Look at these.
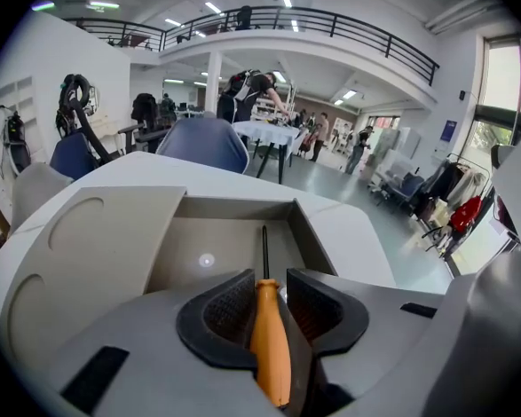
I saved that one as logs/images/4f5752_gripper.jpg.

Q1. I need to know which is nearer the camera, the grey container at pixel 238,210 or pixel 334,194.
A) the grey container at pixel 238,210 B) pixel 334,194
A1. A

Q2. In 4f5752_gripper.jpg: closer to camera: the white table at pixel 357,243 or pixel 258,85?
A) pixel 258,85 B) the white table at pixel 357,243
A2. B

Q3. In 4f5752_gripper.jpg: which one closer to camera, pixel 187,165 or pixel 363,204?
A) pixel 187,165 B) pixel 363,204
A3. A

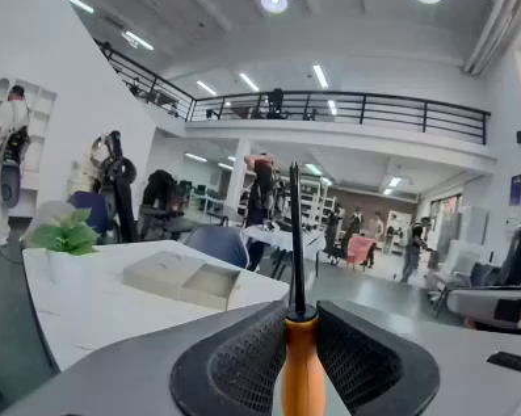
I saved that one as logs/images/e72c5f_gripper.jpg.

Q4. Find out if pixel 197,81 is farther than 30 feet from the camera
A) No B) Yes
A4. A

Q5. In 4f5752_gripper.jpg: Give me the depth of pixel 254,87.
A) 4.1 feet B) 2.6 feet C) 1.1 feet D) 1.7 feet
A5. A

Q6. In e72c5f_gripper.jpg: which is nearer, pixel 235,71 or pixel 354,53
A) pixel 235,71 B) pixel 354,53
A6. B

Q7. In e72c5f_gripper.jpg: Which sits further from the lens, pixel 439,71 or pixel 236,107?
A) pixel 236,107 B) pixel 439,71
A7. A

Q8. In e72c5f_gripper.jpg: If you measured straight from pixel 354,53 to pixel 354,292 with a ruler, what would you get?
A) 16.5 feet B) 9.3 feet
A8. A

